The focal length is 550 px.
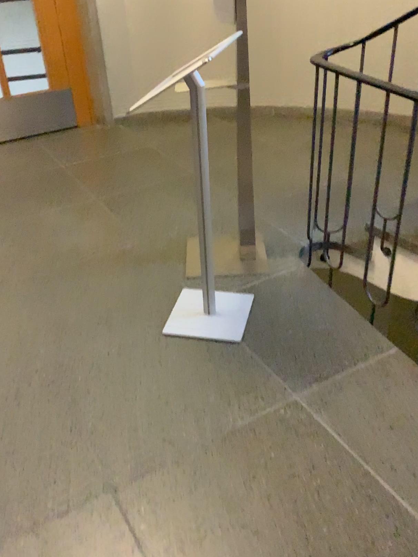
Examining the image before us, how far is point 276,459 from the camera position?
170 cm

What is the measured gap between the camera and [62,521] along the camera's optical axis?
5.11 ft

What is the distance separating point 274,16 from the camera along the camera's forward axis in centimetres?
422

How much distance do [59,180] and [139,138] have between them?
900mm

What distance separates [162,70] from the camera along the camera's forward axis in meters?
4.47

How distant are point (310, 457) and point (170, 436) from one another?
1.48 ft

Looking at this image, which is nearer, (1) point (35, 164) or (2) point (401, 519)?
(2) point (401, 519)

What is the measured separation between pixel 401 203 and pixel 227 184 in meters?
1.44

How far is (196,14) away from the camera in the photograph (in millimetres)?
4244

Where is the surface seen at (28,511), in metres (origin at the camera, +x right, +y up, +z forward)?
(-0.52, -0.67, 1.59)

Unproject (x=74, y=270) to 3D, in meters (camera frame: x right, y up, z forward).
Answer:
(-0.66, 0.04, 2.72)

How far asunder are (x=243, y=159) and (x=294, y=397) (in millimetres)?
1065

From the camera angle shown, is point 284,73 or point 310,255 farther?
point 284,73

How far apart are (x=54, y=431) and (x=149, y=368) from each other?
416mm

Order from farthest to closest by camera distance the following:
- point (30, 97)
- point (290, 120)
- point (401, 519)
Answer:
point (290, 120)
point (30, 97)
point (401, 519)

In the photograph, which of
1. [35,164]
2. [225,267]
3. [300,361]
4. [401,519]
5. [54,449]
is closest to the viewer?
[401,519]

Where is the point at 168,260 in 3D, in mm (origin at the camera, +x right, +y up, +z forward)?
(-205, 92, 2755)

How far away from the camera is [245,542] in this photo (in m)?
1.48

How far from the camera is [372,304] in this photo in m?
2.25

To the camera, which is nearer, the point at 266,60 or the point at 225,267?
the point at 225,267

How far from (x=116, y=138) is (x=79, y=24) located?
2.89 ft

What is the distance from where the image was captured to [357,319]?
2.27m

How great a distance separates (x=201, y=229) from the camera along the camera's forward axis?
2051 mm
